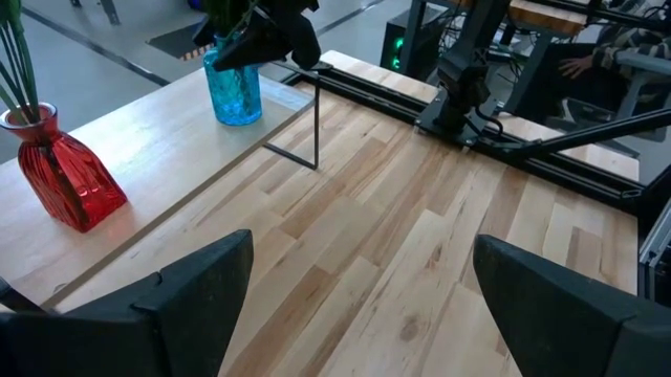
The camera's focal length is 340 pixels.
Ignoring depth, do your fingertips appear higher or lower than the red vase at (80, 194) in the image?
The fingertips are lower in the image.
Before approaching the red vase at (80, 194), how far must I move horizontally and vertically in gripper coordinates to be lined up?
It's 0.245 metres to the left and 0.051 metres down.
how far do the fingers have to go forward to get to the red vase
About 0.188 metres.
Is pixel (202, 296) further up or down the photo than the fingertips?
In the photo, pixel (202, 296) appears further down.
